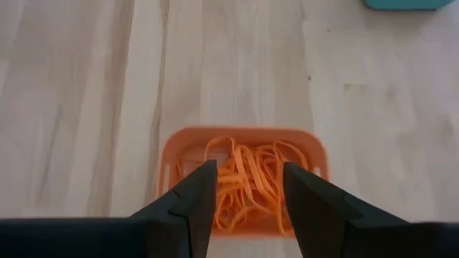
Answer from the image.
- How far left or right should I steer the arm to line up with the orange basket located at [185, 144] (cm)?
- 5.8 centimetres left
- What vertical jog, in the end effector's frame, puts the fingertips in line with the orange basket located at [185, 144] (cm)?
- 4.5 centimetres down
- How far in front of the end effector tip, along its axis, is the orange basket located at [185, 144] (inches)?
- Approximately 5.1 inches
